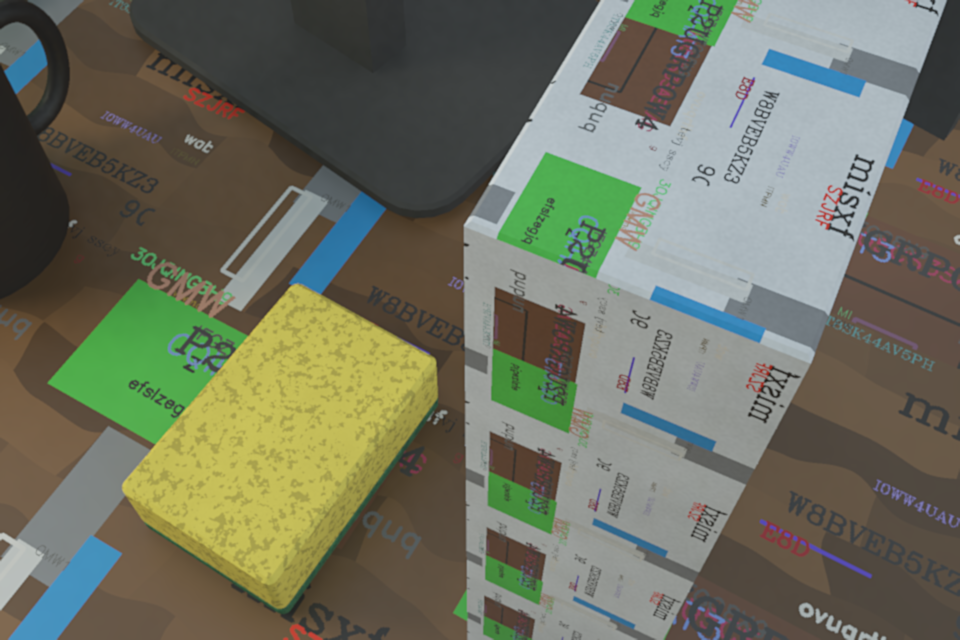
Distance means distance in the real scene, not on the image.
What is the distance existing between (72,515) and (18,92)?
237 millimetres

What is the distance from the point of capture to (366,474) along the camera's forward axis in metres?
0.42

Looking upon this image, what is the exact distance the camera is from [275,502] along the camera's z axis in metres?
0.41

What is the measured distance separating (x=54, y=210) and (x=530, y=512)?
0.34m

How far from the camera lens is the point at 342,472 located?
411mm

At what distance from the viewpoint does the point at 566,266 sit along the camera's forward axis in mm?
160

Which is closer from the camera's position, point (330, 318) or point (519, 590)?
point (519, 590)

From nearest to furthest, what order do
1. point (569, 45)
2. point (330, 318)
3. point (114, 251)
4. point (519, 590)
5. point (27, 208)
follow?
point (519, 590)
point (330, 318)
point (27, 208)
point (114, 251)
point (569, 45)

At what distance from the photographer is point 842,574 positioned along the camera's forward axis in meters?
0.43

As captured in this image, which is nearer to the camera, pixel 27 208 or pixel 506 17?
pixel 27 208

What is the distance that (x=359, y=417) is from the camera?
1.388 ft

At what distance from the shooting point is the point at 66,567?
430 mm

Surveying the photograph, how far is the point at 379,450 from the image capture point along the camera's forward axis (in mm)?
425

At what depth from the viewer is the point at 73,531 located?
43.8 cm

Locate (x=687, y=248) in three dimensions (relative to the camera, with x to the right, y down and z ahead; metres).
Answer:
(0.030, -0.010, 0.160)

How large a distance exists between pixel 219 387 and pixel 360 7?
0.20 m

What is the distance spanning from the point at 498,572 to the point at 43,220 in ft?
1.00

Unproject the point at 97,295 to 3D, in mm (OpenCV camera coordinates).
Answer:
(-171, -11, 496)

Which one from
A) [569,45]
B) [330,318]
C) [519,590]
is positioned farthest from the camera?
[569,45]

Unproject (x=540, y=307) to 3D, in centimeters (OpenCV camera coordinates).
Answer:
(0.9, -0.2, 17.2)

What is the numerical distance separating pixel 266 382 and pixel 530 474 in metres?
0.23

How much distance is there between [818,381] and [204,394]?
0.841ft

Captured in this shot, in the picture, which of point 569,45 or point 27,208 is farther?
point 569,45
